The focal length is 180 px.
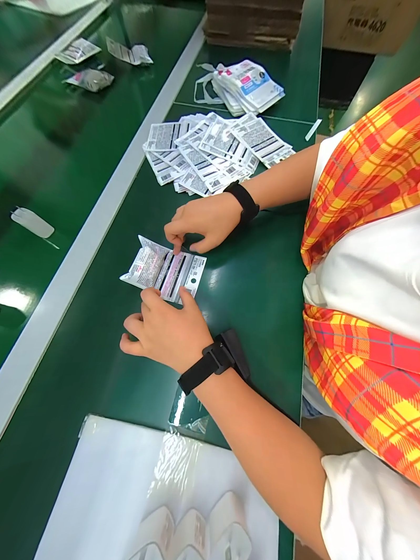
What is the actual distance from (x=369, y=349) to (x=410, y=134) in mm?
190

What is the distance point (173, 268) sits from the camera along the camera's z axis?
340 mm

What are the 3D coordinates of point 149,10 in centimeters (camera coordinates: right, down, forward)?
(-27.6, -123.3, 83.2)

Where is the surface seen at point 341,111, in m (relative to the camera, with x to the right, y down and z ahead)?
(1.243, -1.599, 1.724)

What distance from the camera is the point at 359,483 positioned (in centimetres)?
17.0

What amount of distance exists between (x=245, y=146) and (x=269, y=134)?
8.9 centimetres

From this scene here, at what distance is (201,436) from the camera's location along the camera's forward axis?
0.831 feet

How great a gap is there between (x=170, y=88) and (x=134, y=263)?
0.760 metres

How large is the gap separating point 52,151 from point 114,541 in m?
1.657

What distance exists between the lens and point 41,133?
3.275 ft

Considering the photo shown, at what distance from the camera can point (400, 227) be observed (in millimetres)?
168

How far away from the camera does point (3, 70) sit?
2.367ft

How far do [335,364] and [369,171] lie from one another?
0.205m

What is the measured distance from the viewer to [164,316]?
24.4 cm

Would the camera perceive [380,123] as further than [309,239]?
No

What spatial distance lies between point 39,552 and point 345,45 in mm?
2761

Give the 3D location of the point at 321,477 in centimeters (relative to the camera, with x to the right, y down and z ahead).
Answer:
(11.6, 20.4, 18.8)

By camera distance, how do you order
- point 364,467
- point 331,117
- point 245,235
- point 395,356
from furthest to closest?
point 331,117 → point 245,235 → point 364,467 → point 395,356

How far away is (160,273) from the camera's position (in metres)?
0.335

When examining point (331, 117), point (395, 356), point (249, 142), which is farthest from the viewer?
point (331, 117)

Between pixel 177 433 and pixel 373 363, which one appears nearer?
pixel 373 363

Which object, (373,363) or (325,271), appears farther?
(325,271)

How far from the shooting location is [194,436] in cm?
25.3
